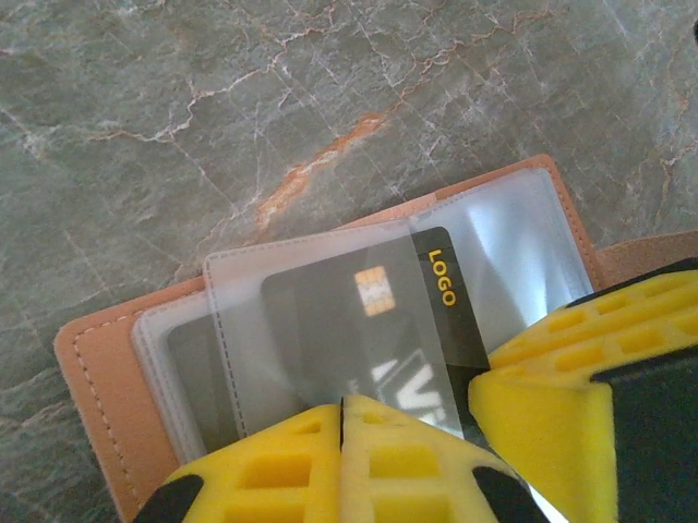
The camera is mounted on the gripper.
**Say the depth of the dark credit card at pixel (425,294). In mm, please. Leave out the unit.**
113

**Depth of the spot at (482,109) minus depth of the spot at (75,474)? In mm, please. Leave out the unit.**
70

**Camera-to-spot at (69,199) range? In mm, please. Leave out the unit.**
90

**How far are the dark credit card at pixel (425,294) and the spot at (163,356) from each other? In mm, please. Leave out the unit.**
65

**How much is the distance from the spot at (482,109) to the spot at (169,357)? In mm, please. Leave out the unit.**
129

**I'd like the distance from the camera to the spot at (169,357). In mm, please. Leave out the unit.**
87

**Please report the distance between the lens and the spot at (617,385). In mm, please. Leave out the unit.**
76

